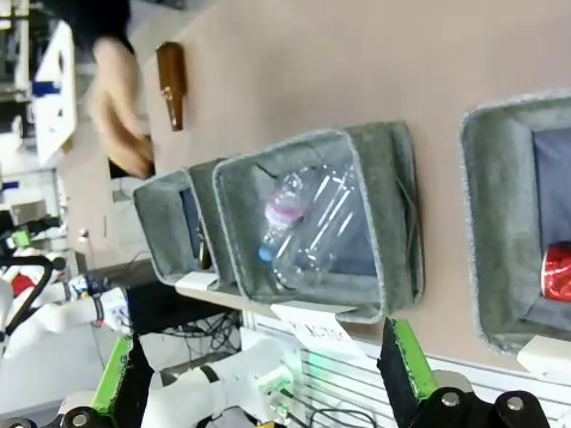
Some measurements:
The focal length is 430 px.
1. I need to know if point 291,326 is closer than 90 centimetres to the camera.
yes
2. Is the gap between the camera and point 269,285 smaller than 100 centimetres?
yes
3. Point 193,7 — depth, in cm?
245.2 centimetres
